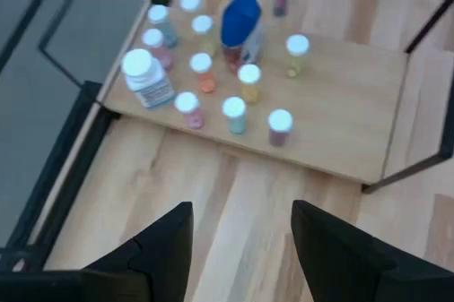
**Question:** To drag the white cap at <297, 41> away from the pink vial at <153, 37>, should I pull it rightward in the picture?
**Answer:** yes

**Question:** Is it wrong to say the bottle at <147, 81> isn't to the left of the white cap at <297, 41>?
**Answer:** yes

